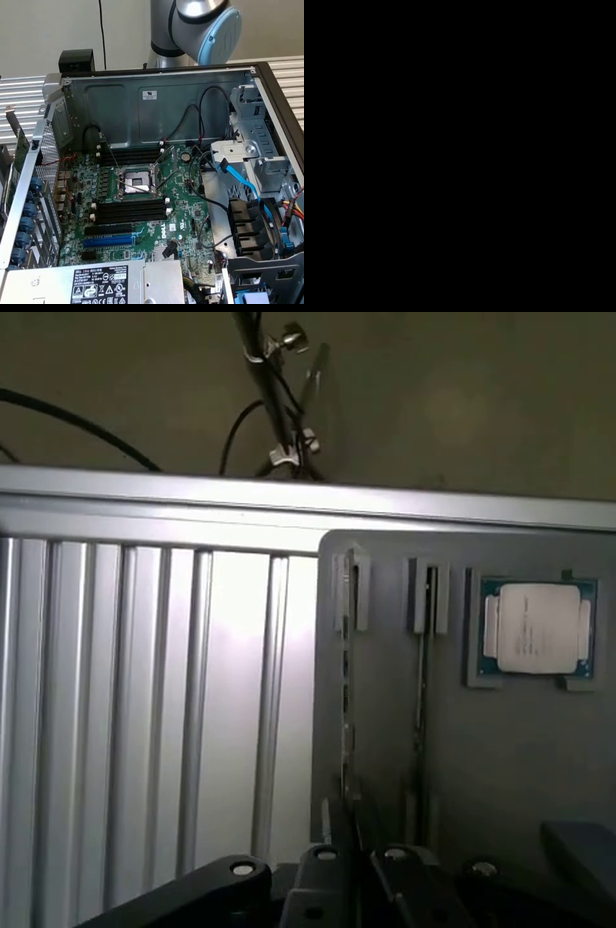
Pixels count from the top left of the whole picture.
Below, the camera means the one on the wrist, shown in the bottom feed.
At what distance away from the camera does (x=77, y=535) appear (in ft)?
0.864

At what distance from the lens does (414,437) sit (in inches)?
43.56

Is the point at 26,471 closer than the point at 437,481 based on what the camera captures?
Yes

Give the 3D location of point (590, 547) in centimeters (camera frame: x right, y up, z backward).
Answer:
(14.2, 3.6, -25.2)

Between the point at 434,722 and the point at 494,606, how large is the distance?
0.214ft

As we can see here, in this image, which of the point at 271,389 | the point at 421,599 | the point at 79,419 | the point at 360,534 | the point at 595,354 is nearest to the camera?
the point at 421,599

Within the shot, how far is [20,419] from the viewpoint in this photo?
1129mm

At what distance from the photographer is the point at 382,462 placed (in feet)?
3.635

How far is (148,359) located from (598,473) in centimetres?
102.2

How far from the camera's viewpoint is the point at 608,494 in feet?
3.585

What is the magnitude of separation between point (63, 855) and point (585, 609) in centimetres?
29.8

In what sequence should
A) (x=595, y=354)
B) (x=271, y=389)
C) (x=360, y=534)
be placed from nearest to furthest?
(x=360, y=534) → (x=271, y=389) → (x=595, y=354)

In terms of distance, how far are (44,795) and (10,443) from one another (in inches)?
44.00

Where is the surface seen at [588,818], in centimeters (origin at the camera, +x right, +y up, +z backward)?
(14.3, -10.1, -25.4)

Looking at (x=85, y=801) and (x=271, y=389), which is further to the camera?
(x=271, y=389)

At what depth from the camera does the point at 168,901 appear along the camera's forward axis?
8.6cm

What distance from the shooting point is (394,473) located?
1.108 meters

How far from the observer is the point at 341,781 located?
253 millimetres

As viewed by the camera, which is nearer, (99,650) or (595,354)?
(99,650)

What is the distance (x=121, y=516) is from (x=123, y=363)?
1051mm

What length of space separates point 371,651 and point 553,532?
0.112m

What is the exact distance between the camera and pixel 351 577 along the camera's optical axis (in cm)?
23.9

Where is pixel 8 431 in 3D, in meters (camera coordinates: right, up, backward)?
(-0.673, 0.422, -1.129)
